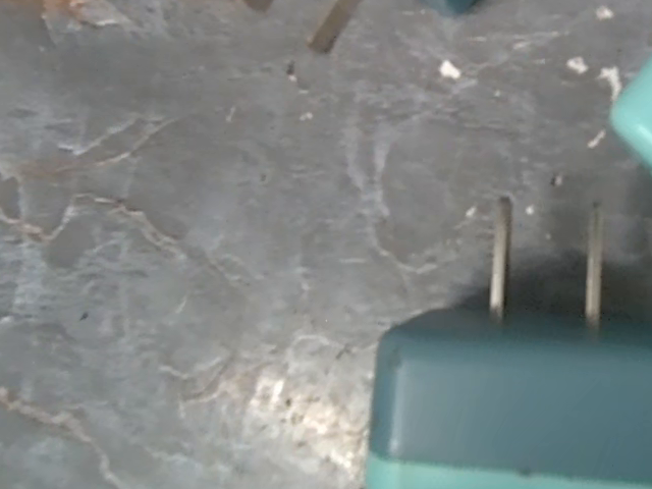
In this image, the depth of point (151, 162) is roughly 13.9 cm.
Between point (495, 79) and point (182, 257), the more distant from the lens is point (182, 257).
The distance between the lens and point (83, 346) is 14.4 cm.
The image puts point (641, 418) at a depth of 7.5 cm.
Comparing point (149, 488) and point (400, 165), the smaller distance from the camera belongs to point (400, 165).
